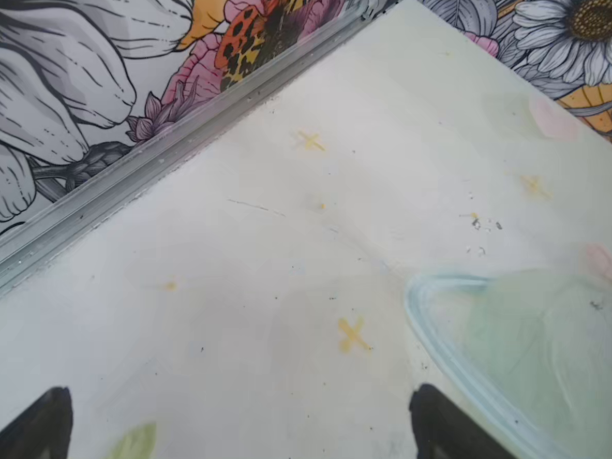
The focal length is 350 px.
Which is farther from the spot the photo was taken from, point (518, 310) or point (201, 442)?
Answer:
Point (518, 310).
how about point (81, 188), is it farther than 20 cm from the camera
Answer:
Yes.
What distance separates point (496, 277) from the camera?
Answer:
28.2 cm.
Tell me how far into the scene point (67, 312) sits, measured from the camera.
Answer:
17.1 cm.
Of point (424, 8) and point (408, 370), which has the smaller depth?
Answer:
Point (408, 370).
Calculate the distance from point (81, 188) to point (67, 312).
Answer:
11.0 cm.
I want to know how far point (518, 310) is from point (496, 277).
Answer:
2.3 cm.
Compute the norm of the vector from point (424, 8) to point (201, 442).
Answer:
44.2 cm.
